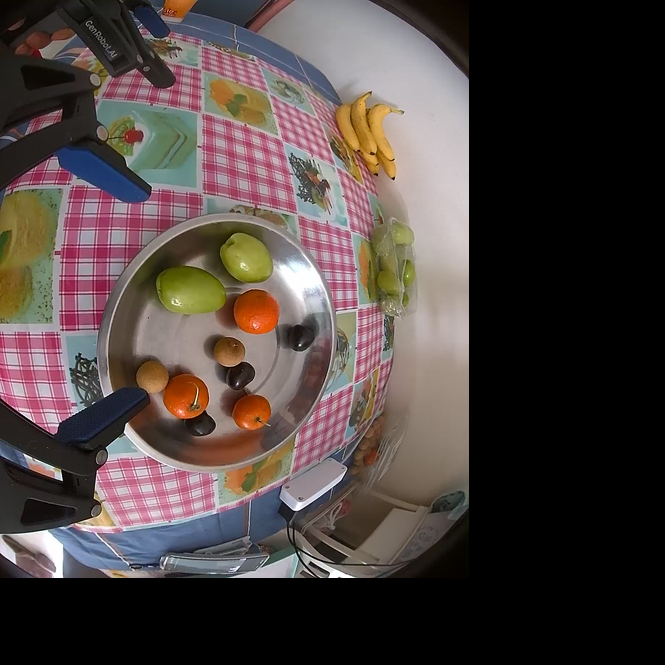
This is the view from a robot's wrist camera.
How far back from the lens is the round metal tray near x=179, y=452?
5.9 inches

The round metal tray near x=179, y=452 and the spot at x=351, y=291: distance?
11.9 inches

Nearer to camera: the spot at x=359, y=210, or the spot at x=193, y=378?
The spot at x=193, y=378

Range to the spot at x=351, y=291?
11.2 inches

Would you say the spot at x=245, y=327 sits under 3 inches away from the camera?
Nope

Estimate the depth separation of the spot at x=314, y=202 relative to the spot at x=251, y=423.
3.5 inches

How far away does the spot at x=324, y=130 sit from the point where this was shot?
12.0 inches

